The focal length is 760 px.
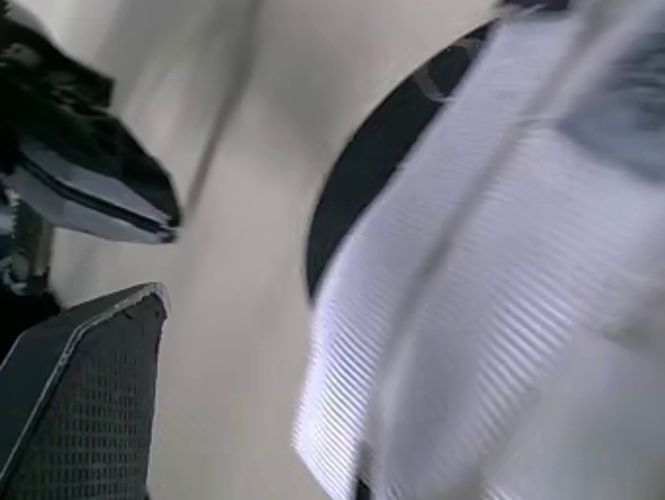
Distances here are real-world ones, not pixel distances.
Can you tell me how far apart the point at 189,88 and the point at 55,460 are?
26.5 centimetres

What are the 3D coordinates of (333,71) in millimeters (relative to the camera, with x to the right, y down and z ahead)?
(0, -55, 234)

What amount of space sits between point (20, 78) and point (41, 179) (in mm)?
32

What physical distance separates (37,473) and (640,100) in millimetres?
84

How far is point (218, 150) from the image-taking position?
287mm

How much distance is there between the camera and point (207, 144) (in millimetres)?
295

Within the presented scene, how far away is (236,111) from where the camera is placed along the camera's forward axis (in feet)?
0.922

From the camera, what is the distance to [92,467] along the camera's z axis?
7.7 centimetres

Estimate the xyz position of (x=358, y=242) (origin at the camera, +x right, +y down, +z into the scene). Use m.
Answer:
(0.005, -0.001, 0.137)

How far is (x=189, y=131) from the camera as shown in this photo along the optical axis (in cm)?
31.1

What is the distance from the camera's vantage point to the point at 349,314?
13.1 centimetres

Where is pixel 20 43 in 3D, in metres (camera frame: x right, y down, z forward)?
(-0.094, -0.062, 0.231)

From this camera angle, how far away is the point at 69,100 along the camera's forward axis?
8.57 inches

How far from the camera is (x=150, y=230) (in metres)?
0.193

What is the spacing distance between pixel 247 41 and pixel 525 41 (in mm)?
177

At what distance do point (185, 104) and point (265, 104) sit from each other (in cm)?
6.7

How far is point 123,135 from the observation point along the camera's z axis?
0.676 feet

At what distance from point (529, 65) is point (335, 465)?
0.238 feet
